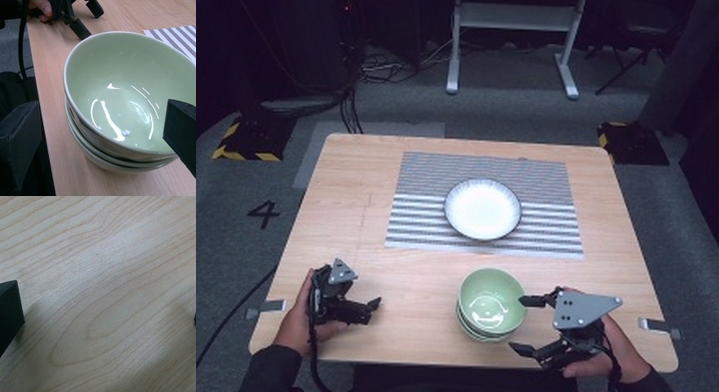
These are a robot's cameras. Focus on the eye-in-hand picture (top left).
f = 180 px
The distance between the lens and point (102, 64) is 0.19 metres.
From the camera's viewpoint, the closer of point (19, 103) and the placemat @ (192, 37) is point (19, 103).
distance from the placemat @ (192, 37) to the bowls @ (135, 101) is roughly 0.29 metres
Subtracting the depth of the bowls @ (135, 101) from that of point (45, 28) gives 0.17 metres.
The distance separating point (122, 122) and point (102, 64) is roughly 0.06 metres.
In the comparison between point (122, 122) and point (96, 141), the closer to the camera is point (96, 141).
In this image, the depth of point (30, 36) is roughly 0.35 metres.
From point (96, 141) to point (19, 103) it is 0.22 metres.
